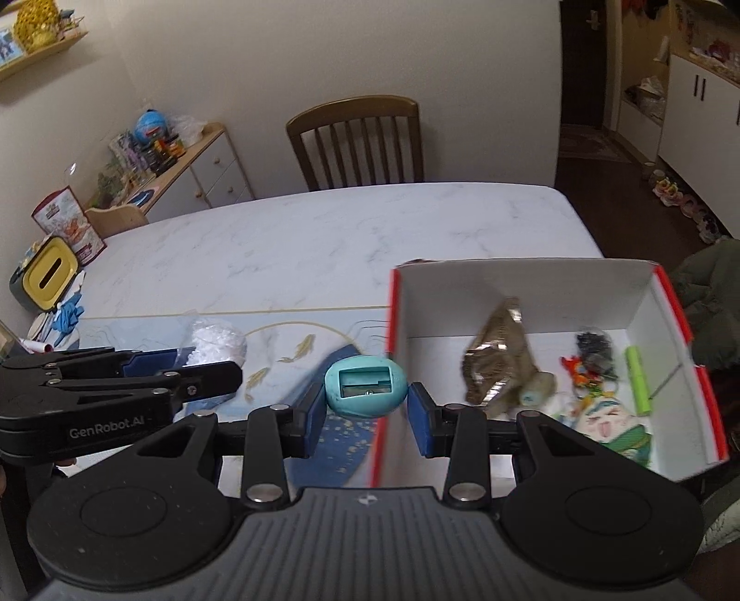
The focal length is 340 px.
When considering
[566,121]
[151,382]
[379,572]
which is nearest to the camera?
[379,572]

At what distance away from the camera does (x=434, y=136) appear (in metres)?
1.140

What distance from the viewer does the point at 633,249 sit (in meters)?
1.338

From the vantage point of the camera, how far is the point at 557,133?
3.420 feet

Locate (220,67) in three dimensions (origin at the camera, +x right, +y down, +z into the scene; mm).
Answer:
(-529, -878, 951)

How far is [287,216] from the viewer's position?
61.1cm

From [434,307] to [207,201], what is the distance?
3.345 feet

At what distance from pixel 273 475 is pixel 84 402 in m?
0.099

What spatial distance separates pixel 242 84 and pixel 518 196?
3.488 ft

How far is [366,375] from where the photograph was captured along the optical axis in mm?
141

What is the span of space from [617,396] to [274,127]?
131.8 cm

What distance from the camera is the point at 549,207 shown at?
0.494m

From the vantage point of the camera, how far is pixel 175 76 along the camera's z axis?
3.137 feet

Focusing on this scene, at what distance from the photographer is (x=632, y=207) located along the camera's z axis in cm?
153.3

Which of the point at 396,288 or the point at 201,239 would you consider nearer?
the point at 396,288

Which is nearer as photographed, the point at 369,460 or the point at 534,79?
the point at 369,460

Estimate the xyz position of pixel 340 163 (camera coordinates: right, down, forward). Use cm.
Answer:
(-9.3, -51.4, 115.0)
